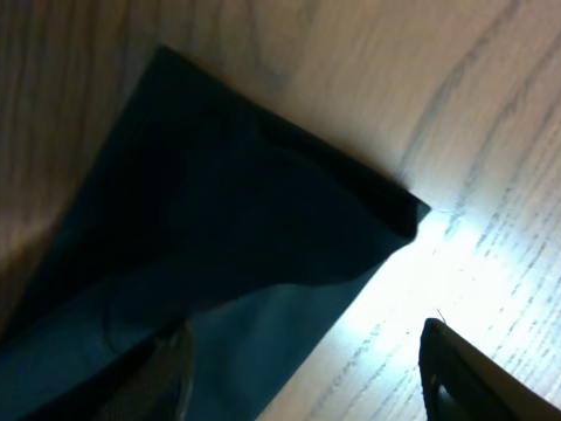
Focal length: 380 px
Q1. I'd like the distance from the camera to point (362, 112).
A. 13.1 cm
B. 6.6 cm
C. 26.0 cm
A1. A. 13.1 cm

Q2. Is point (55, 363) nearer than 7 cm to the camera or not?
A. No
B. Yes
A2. A. No

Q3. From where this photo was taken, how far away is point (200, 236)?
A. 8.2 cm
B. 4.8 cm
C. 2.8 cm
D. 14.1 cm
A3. D. 14.1 cm

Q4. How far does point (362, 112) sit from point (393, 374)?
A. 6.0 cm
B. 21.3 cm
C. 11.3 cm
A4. C. 11.3 cm

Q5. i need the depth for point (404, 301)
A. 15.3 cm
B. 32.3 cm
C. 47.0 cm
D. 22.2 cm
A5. A. 15.3 cm

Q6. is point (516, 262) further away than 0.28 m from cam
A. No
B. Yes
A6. A. No

